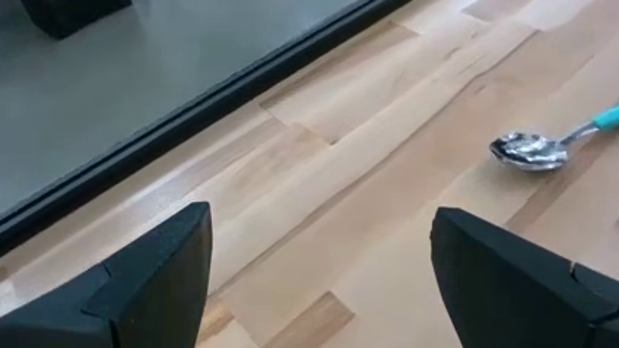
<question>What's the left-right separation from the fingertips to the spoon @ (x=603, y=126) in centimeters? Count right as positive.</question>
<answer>21.7</answer>
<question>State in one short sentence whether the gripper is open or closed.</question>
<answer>The gripper is open.</answer>
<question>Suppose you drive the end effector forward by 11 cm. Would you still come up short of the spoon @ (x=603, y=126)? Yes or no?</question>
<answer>yes</answer>
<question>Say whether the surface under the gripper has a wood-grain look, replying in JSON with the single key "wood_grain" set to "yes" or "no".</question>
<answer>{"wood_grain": "yes"}</answer>
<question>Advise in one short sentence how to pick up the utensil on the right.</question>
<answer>Grip it firmly by its handle and lift it slowly so it doesn't twist.</answer>
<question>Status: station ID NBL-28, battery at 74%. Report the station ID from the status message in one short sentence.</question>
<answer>The station ID is NBL-28.</answer>
